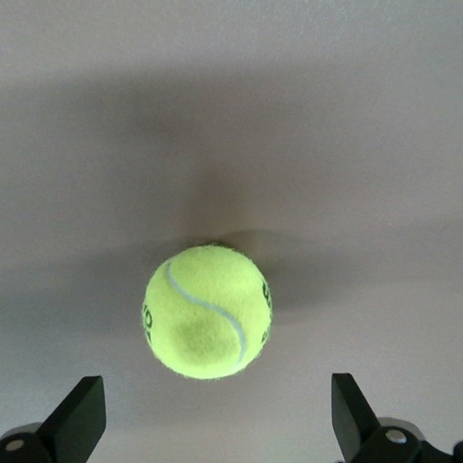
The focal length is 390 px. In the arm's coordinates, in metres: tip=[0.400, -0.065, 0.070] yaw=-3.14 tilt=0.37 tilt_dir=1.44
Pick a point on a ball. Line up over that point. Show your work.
Ball: at (208, 311)
Where the gripper would land: (221, 354)
Error right in the image ≈ -0.007 m
Error up in the image ≈ 0.019 m
Image right, in the arm's axes = (cos(yaw), sin(yaw)) = (cos(-3.14), sin(-3.14)) = (-1.000, -0.002)
Image up, in the arm's axes = (-sin(yaw), cos(yaw)) = (0.002, -1.000)
Move = error right · image right + error up · image up = -0.007 · (-1.000, -0.002) + 0.019 · (0.002, -1.000) = (0.007, -0.019) m
Goal = tip + move = (0.400, -0.065) + (0.007, -0.019) = (0.407, -0.084) m
Distance to move = √(0.007² + (-0.019)²) = 0.02025 m
Lined up already (within 0.02 m)? 0.02025 ≥ 0.02, so no
